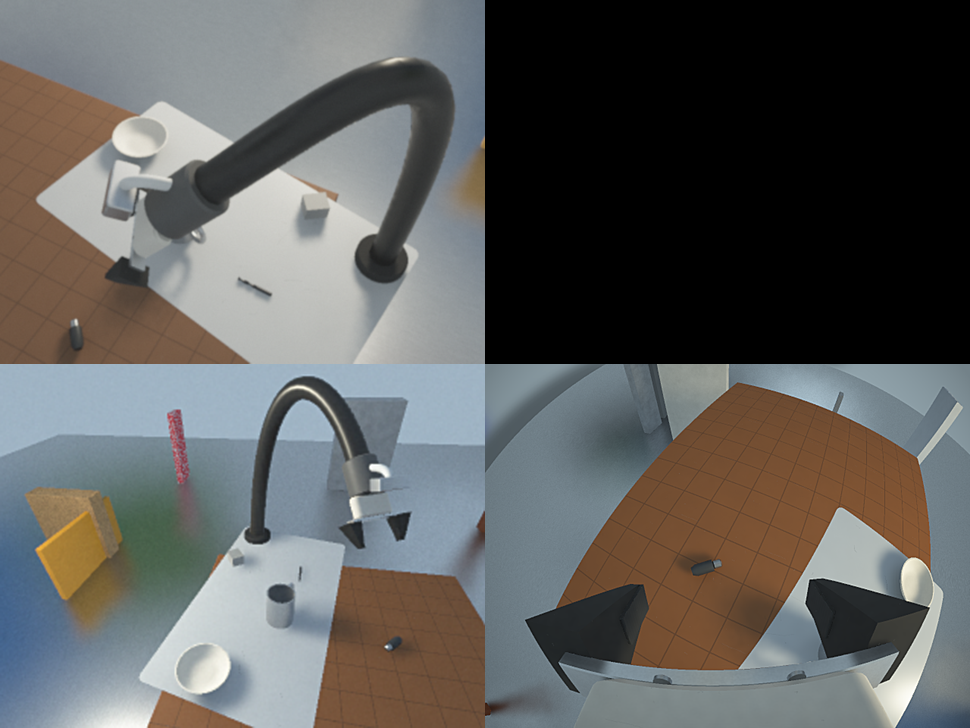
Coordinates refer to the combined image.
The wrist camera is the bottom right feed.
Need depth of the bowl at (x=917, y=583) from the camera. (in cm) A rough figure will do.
32 cm
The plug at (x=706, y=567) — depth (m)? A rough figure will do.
0.32 m
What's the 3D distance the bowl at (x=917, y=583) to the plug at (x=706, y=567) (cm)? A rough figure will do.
43 cm
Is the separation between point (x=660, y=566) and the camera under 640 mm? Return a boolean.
true
